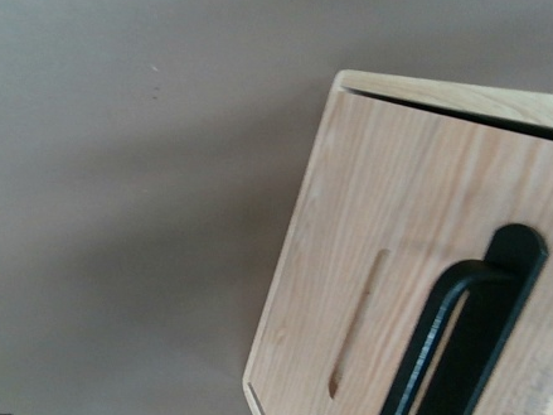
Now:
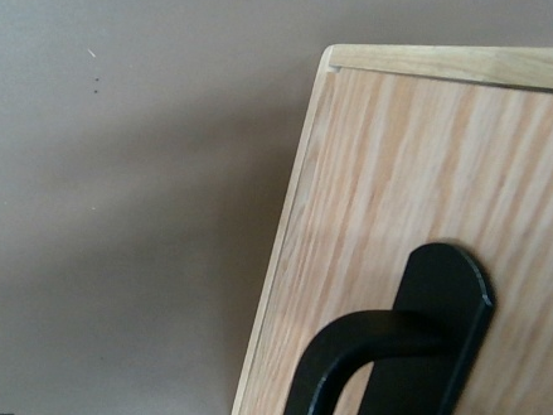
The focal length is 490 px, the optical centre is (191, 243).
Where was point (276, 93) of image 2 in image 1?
[297, 106]
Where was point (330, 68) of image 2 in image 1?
[341, 88]
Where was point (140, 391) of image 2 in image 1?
[169, 347]
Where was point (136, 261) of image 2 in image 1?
[175, 236]
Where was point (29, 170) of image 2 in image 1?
[97, 157]
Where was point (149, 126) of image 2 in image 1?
[194, 127]
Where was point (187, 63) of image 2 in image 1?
[227, 78]
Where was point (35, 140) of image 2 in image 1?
[105, 133]
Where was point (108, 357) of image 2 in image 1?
[146, 315]
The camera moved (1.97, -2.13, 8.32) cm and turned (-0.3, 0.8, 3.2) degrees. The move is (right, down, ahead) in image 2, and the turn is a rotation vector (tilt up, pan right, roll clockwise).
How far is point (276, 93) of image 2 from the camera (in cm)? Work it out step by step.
Match in image 1: (297, 106)
Lens distortion: small
Corrected for the turn = (297, 106) rotated by (0.3, -0.8, -3.2) degrees = (282, 98)
Disparity in x = 282 - 276 = 6 px, too small to triangulate
Estimated depth ≈ 34.5 cm
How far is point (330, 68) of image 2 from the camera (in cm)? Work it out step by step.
Match in image 1: (341, 88)
Lens distortion: small
Corrected for the turn = (341, 88) rotated by (0.3, -0.8, -3.2) degrees = (325, 78)
Disparity in y = 78 - 68 = 10 px
Pixels from centre = 78 - 243 = -165 px
Depth = (focal length · move down - pixels from centre · move ahead) / disparity = (490 · (-2.13) - (-165) · 8.32) / 10 = (-1043.7 - (-1372.8)) / 10 = 329.1 / 10 = 32.9 cm
